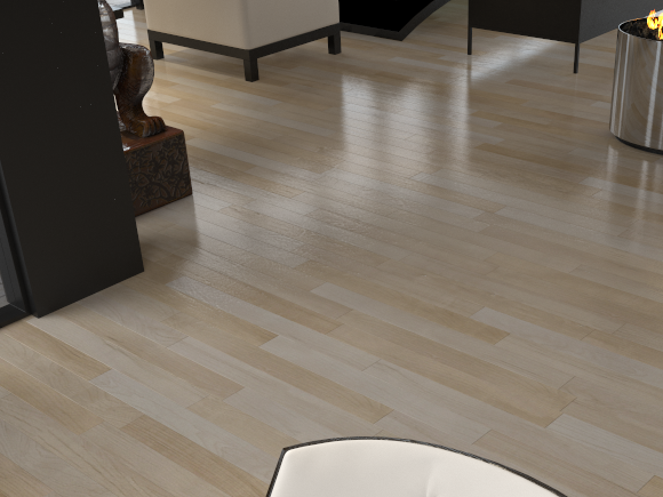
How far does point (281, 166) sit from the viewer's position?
16.5ft

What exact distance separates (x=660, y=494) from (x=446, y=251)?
1.62m

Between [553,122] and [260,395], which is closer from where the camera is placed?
[260,395]

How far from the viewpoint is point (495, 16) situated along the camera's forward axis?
6451 mm

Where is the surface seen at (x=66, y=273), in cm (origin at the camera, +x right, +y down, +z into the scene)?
(-98, 10, 377)

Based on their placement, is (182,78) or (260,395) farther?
(182,78)

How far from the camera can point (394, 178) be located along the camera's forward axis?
15.7 ft

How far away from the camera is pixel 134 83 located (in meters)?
4.49

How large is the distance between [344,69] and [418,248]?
107 inches

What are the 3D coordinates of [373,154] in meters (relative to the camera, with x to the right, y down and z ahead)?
(0.21, -0.46, 5.11)

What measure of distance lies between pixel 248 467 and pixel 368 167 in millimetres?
2387

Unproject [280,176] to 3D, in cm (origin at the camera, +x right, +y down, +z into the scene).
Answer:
(-24, -34, 490)

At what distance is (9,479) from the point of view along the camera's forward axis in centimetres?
285

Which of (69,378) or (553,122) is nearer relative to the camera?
(69,378)

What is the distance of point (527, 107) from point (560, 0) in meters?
0.85

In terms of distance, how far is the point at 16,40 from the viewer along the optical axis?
3421 millimetres

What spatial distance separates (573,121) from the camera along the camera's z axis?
540 cm

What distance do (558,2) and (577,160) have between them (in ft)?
5.26

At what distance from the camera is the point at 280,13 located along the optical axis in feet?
21.0

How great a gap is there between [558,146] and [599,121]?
0.45 m

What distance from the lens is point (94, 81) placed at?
3673 mm

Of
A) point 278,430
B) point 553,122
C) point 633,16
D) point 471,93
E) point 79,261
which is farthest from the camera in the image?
point 633,16

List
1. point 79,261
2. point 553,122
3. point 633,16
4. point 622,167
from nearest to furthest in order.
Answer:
point 79,261, point 622,167, point 553,122, point 633,16
